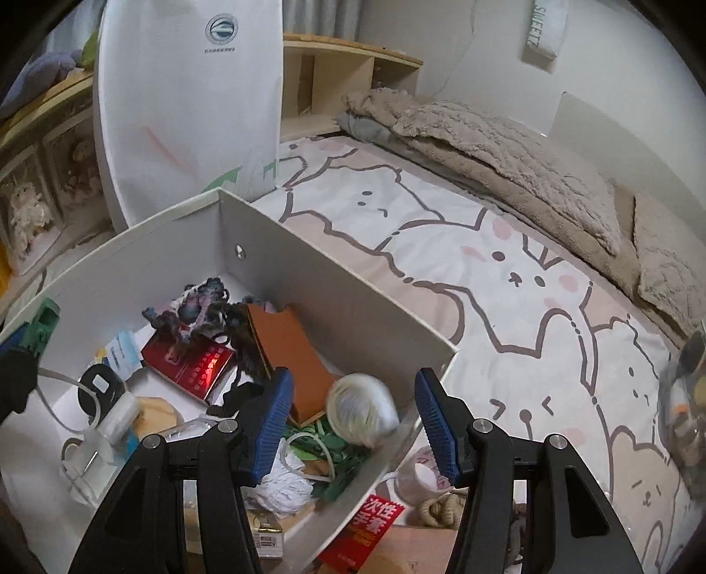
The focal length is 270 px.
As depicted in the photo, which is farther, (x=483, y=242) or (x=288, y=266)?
(x=483, y=242)

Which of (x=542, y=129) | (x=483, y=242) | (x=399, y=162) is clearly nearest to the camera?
(x=483, y=242)

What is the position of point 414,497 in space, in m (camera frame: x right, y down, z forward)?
(0.044, 0.145, 0.163)

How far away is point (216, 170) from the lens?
292mm

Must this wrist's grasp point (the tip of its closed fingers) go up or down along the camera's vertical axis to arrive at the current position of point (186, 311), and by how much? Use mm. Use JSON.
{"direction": "up", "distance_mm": 30}

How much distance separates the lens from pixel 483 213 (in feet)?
1.585

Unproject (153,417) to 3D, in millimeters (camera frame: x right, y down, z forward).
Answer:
(-162, 91, 160)

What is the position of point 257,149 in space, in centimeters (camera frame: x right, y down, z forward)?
(-14.4, -22.6, 33.7)

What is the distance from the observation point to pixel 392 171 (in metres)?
0.543

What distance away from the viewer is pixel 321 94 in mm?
748

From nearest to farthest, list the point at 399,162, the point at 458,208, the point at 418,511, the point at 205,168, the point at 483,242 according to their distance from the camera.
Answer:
the point at 418,511
the point at 205,168
the point at 483,242
the point at 458,208
the point at 399,162

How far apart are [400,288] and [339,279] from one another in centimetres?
15.9

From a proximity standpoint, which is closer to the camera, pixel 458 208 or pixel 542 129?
pixel 458 208

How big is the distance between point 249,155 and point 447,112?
52.1 cm

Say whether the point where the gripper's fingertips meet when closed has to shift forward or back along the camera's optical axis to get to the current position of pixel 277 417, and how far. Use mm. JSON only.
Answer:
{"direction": "back", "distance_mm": 38}

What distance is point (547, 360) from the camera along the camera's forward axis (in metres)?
0.286

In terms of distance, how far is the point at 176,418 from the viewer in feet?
0.557

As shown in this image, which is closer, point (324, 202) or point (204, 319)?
point (204, 319)

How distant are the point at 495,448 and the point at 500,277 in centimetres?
37.4

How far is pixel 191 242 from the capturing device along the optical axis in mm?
239

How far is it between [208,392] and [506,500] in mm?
220

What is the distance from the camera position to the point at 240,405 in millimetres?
188

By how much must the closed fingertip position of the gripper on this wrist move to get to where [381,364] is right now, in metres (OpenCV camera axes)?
(0.019, 0.011, 0.077)

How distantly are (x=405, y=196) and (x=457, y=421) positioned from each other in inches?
18.63

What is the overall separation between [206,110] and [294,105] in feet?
2.450

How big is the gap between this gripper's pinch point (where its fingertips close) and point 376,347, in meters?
0.074

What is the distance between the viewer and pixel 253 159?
0.340 metres
